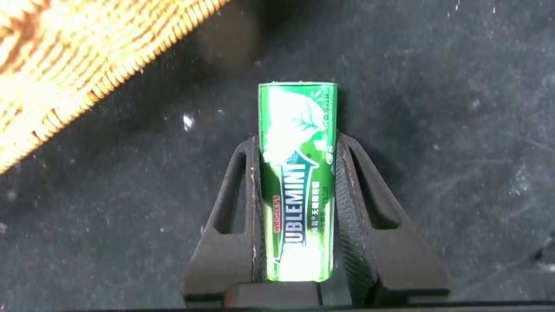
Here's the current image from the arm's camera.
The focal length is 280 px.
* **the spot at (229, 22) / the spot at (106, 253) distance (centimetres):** 12.0
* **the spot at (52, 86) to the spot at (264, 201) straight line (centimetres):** 8.3
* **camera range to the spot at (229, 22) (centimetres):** 11.5
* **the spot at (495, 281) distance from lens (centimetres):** 13.0
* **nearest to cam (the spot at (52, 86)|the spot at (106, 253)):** spot at (52, 86)
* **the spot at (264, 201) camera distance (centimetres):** 10.5
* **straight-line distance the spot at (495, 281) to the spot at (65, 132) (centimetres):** 20.9
